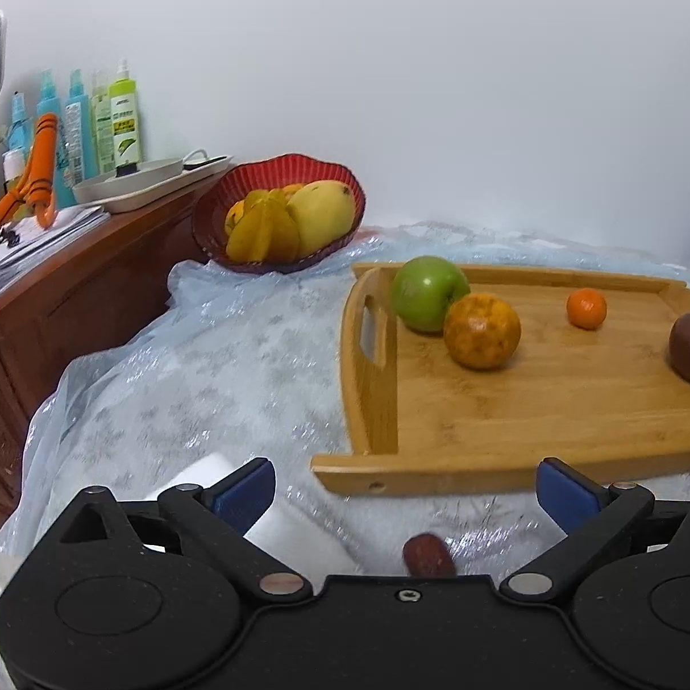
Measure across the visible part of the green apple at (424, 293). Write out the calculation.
Real size ≈ 5.6 cm
Edge pixels: (404, 322), (448, 261)
Apparent size = √((448 − 404)² + (322 − 261)²) = 75 px
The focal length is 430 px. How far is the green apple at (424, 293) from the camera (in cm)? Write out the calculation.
Depth = focal length × real size ÷ apparent size = 430 × 5.6 ÷ 75 = 32.1 cm
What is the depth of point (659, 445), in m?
0.209
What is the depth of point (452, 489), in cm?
20.9
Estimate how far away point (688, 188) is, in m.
0.632
